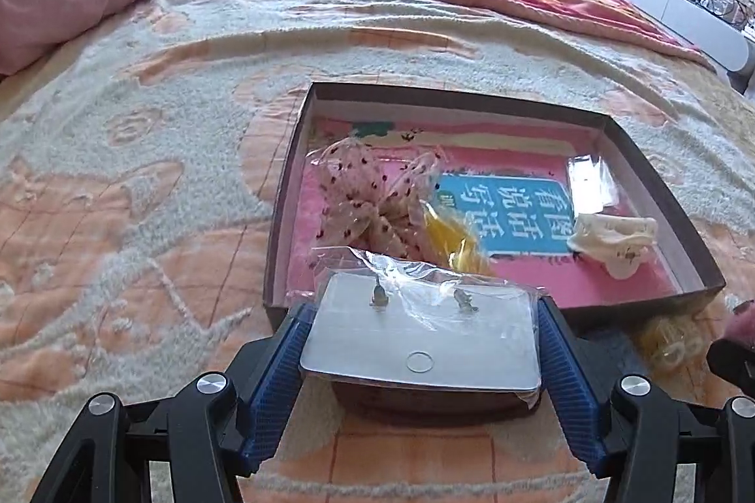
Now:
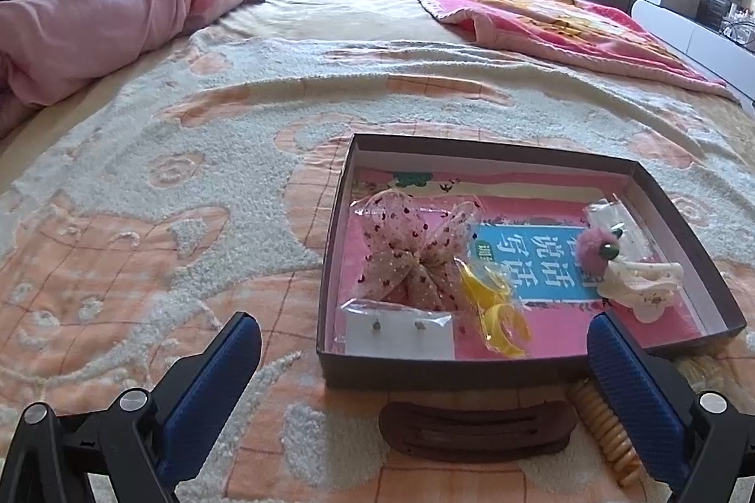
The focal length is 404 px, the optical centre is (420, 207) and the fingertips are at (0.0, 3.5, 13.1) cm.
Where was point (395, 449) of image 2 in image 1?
[351, 412]
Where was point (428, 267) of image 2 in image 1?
[389, 218]
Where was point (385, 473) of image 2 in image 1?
[340, 439]
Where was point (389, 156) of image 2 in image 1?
[348, 105]
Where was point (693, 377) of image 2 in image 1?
[671, 338]
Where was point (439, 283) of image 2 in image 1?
[402, 233]
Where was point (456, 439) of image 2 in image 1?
[417, 401]
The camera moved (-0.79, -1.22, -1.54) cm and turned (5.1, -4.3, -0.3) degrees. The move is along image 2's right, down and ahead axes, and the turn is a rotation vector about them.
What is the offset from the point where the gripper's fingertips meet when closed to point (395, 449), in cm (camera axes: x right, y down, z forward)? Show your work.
Match in image 1: (351, 412)
Lens distortion: too large to triangulate
Estimated depth ≈ 17.3 cm
Right of the camera ≈ -1.2 cm
Down from the camera ≈ 11.9 cm
From the fingertips = (right, down, depth) - fingertips = (-1.2, 11.9, 17.3) - (0.0, 3.5, 13.1) = (-1.2, 8.4, 4.2) cm
Between the fingers? no
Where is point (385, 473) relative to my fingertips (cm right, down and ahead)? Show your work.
Match in image 1: (340, 439)
Lens distortion: too large to triangulate
Estimated depth ≈ 17.1 cm
Right of the camera ≈ -1.8 cm
Down from the camera ≈ 13.4 cm
From the fingertips = (right, down, depth) - fingertips = (-1.8, 13.4, 17.1) - (0.0, 3.5, 13.1) = (-1.8, 9.9, 4.0) cm
Between the fingers? no
